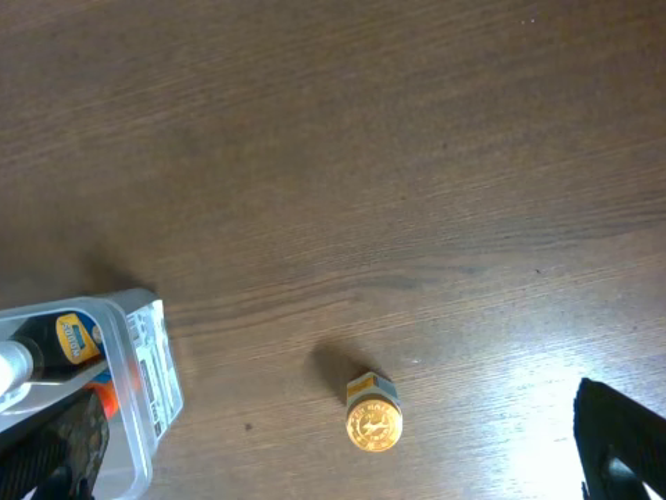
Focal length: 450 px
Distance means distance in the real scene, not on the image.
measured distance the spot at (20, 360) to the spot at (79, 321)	50 millimeters
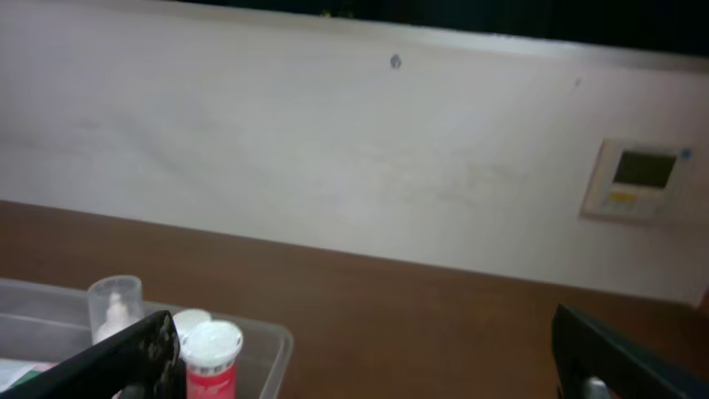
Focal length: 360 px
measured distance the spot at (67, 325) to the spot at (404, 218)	480 millimeters
